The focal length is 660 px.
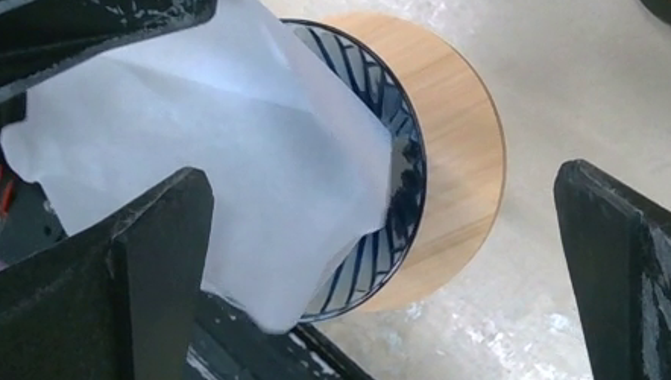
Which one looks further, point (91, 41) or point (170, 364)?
point (91, 41)

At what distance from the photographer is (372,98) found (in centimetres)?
19.9

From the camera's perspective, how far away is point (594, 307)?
0.396 feet

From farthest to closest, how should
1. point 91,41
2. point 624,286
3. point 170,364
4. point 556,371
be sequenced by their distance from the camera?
point 556,371, point 91,41, point 170,364, point 624,286

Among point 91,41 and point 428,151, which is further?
point 428,151

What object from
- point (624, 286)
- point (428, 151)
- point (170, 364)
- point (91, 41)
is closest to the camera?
point (624, 286)

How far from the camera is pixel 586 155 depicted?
1.191 ft

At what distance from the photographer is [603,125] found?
0.36 m

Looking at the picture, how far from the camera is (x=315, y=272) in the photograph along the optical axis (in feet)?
0.60

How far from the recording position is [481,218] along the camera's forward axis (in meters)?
0.25

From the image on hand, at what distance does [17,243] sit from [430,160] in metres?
0.38

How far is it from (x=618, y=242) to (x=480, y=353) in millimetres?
305

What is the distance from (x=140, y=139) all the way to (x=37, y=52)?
40 mm

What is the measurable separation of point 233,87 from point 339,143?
0.03 m

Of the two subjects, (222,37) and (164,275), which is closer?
(164,275)

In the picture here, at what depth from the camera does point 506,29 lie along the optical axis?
37.3 centimetres

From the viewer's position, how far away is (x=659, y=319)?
3.57 inches

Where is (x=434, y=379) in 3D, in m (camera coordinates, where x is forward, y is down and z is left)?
(0.408, 0.115, -0.062)

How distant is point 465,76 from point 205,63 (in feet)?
0.36

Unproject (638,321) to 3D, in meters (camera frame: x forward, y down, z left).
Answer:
(0.099, 0.020, -0.046)

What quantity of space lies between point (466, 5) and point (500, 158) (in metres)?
0.17

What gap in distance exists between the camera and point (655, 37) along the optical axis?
1.127 ft

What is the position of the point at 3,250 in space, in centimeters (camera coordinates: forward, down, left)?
(51.4, 4.4, 24.8)
